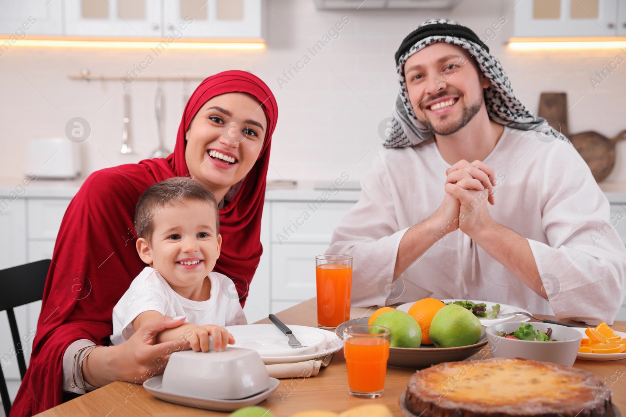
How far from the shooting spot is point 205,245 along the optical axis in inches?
40.7

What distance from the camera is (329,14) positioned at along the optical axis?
3107 mm

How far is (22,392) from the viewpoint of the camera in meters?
1.08

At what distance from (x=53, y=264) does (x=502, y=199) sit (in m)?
1.25

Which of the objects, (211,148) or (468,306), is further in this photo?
(211,148)

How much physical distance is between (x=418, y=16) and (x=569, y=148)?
1.80 metres

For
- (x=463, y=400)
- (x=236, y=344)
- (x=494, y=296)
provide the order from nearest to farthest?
(x=463, y=400) < (x=236, y=344) < (x=494, y=296)

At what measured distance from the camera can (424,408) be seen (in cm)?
58

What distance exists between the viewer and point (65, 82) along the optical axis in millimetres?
3195

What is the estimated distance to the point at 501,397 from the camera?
58 centimetres

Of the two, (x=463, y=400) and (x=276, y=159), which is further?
(x=276, y=159)

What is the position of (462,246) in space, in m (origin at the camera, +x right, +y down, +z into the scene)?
(0.45, 0.12, 1.54)

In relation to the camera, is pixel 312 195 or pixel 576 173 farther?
pixel 312 195

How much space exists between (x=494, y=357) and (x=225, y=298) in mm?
600

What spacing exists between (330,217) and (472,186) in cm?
135

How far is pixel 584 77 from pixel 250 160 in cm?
260

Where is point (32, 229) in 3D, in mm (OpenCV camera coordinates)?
(-1435, 110, 2607)

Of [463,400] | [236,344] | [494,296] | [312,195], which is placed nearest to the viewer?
[463,400]

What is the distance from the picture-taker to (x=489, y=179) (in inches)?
52.2

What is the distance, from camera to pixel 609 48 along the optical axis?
9.96 ft

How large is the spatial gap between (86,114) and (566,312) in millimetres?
2955

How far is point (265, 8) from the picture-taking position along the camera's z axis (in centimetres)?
304

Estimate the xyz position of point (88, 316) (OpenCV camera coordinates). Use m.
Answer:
(-0.48, 0.23, 1.09)
